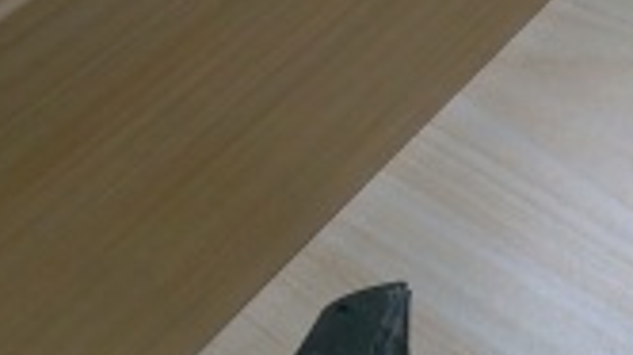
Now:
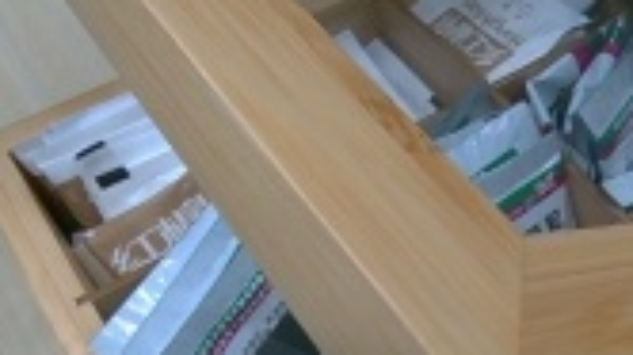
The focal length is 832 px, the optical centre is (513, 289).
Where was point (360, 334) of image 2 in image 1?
moved
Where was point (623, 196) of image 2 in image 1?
out of view
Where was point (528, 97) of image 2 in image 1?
out of view
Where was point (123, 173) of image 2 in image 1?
out of view
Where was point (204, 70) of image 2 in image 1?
out of view
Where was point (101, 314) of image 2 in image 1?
out of view
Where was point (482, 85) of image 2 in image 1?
out of view
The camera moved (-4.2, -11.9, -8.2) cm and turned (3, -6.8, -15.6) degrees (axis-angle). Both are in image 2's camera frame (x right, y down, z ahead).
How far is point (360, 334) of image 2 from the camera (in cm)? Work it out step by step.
In image 1: it moved, so can't triangulate
Depth ~ 8.0 cm
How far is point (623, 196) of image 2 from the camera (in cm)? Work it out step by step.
In image 1: out of view, so can't triangulate
Depth ~ 25.0 cm
